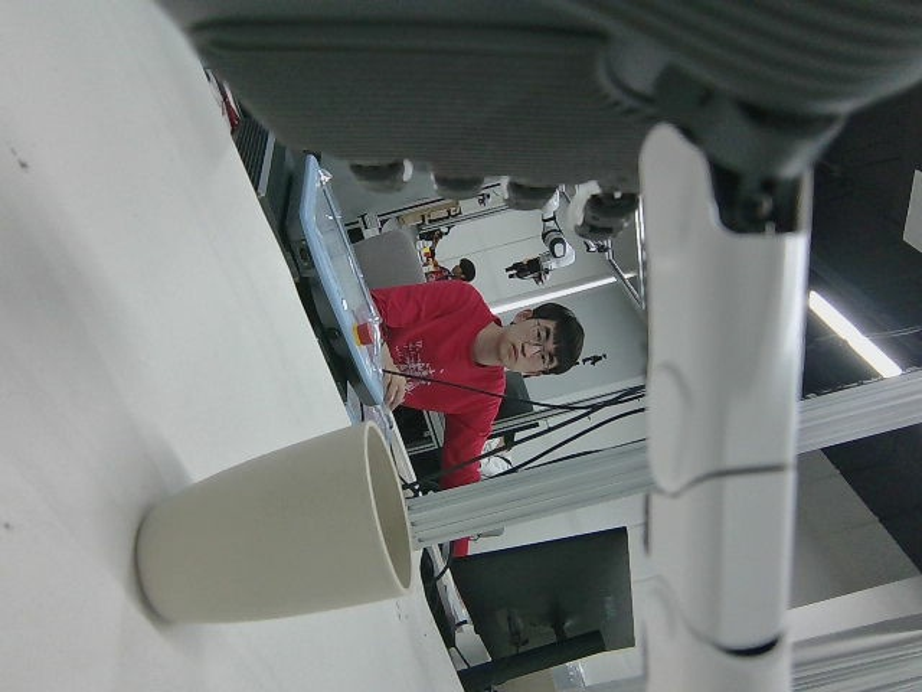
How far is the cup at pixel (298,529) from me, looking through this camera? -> 228 mm
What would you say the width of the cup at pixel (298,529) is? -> 57 mm
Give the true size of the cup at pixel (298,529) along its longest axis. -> 103 mm
